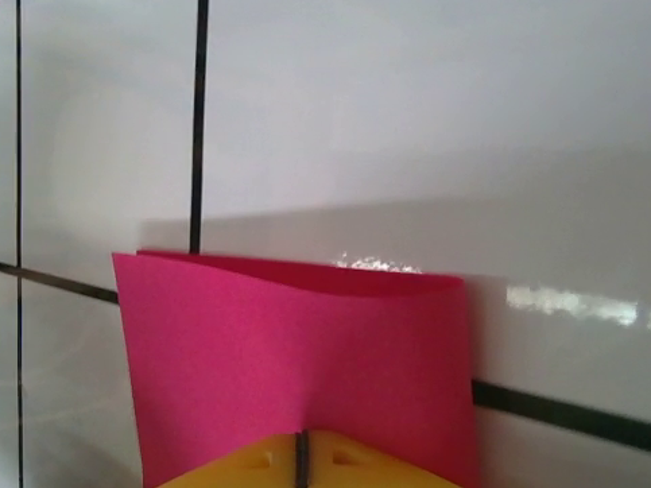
### Quick one: depth of the point at <526, 348>?
A. 2 cm B. 5 cm C. 8 cm D. 3 cm
C.

### Figure out whether the point at <348, 51> or the point at <202, 360> is nearer the camera.
A. the point at <202, 360> B. the point at <348, 51>
B.

### How far does the camera sit from the point at <568, 103>?
A. 7 cm B. 15 cm
A.

### Along the viewing direction, how far away is the point at <391, 95>?
A. 4 cm B. 9 cm
B.

### camera to the point at <301, 391> distance pls
A. 7 cm B. 10 cm C. 14 cm D. 20 cm
B.

